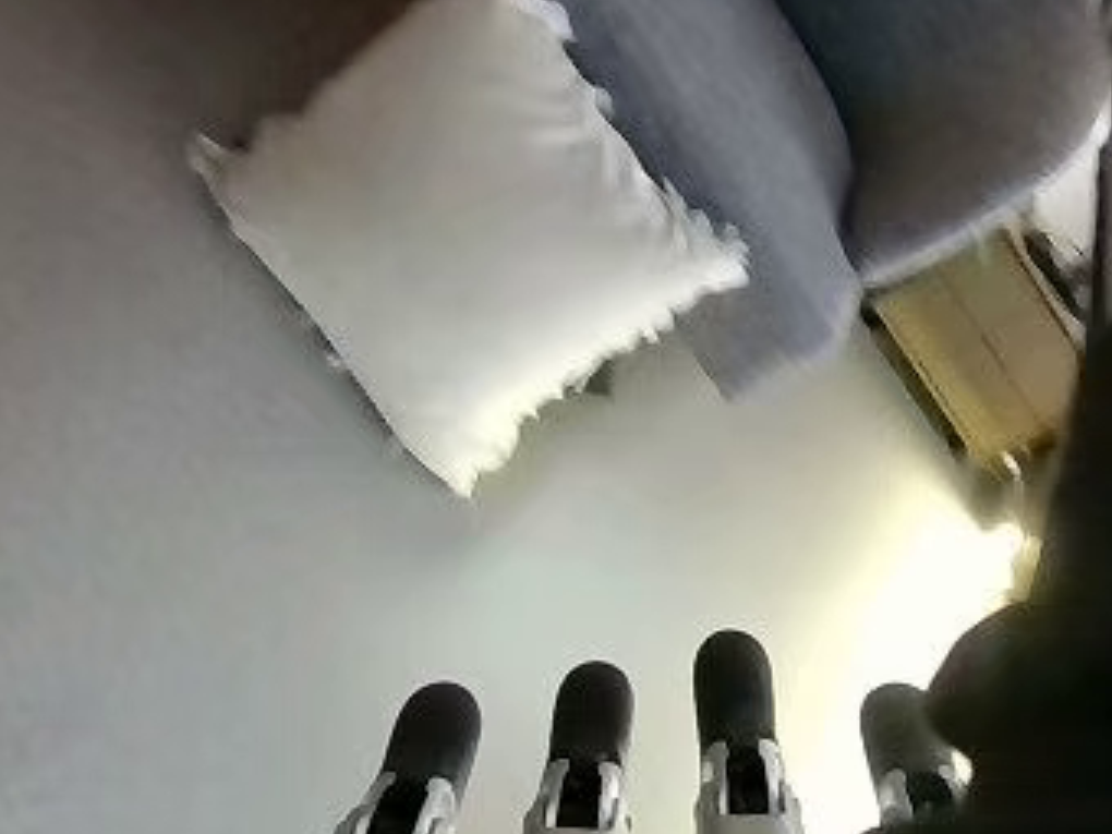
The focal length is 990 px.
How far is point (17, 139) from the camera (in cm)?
80.0
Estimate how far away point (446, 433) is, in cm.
94.6
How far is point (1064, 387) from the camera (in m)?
2.13
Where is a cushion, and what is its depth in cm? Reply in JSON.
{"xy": [452, 204], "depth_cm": 85.3}
